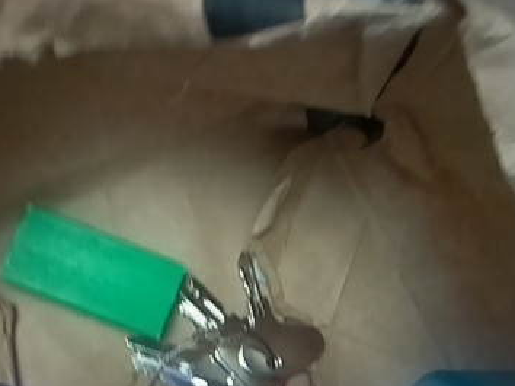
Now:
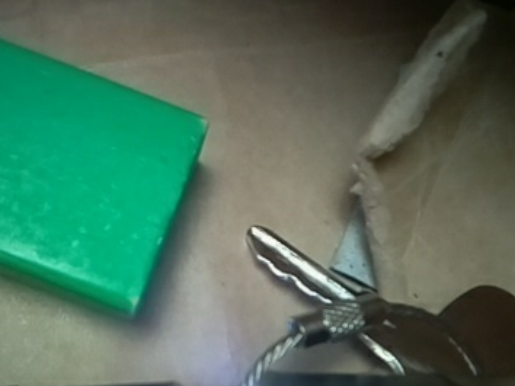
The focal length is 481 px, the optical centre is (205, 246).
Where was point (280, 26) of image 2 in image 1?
[213, 167]
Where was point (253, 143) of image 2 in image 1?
[209, 228]
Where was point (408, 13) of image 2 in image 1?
[274, 143]
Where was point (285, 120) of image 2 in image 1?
[221, 213]
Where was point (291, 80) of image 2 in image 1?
[221, 193]
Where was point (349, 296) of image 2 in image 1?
[257, 288]
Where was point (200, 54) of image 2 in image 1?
[178, 190]
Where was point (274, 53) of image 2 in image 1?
[212, 181]
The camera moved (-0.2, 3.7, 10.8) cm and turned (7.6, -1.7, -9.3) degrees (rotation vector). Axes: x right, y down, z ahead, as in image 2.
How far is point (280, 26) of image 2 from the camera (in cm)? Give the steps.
In image 1: (213, 167)
Lens distortion: small
Corrected for the turn = (213, 167) rotated by (-7.6, 1.7, 9.3) degrees = (234, 235)
Parallax in y = 235 - 26 = 209 px
Pixels from centre = 235 - 246 = -11 px
Depth = (focal length × move down - pixels from centre × move ahead) / parallax = (481 × 3.7 - (-11) × 10.8) / 209 = (1779.7 - (-118.8)) / 209 = 1898.5 / 209 = 9.1 cm
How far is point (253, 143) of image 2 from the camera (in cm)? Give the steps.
In image 1: (209, 228)
Lens distortion: small
Corrected for the turn = (209, 228) rotated by (-7.6, 1.7, 9.3) degrees = (221, 294)
Parallax in y = 294 - 143 = 151 px
Pixels from centre = 294 - 246 = 48 px
Depth = (focal length × move down - pixels from centre × move ahead) / parallax = (481 × 3.7 - 48 × 10.8) / 151 = (1779.7 - 518.4) / 151 = 1261.3 / 151 = 8.4 cm
